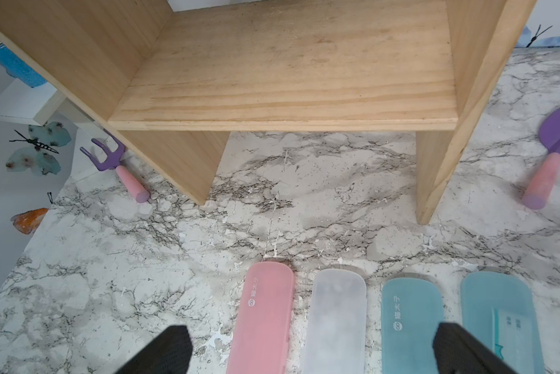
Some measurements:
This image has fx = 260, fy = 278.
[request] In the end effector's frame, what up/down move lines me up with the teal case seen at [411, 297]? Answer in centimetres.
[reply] Down: 18.0 centimeters.
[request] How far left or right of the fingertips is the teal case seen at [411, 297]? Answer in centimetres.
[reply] Right: 13.7 centimeters.
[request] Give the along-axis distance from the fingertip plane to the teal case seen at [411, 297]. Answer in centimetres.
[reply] 18.9 centimeters.
